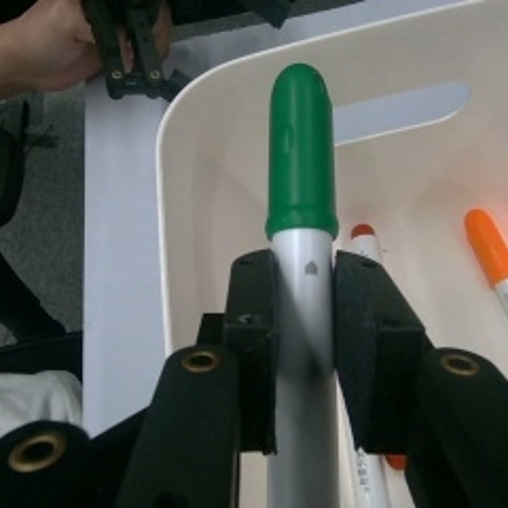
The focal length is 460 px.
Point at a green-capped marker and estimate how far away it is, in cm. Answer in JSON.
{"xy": [303, 189], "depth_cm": 11.0}
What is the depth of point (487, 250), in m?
0.259
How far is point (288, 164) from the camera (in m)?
0.115
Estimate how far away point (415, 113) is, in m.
0.332
